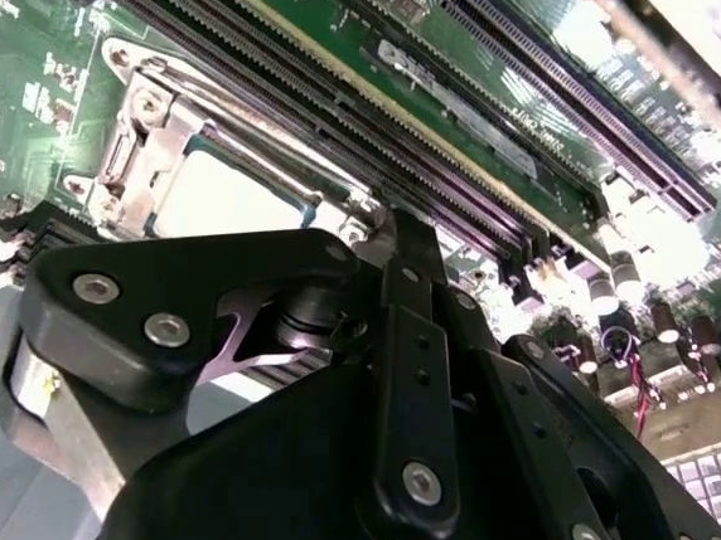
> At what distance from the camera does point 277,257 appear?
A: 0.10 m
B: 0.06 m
A
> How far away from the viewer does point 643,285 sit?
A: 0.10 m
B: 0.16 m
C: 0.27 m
B
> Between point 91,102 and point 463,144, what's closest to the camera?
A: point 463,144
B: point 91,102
A
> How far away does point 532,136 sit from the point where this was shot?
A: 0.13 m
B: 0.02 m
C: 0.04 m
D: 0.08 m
A
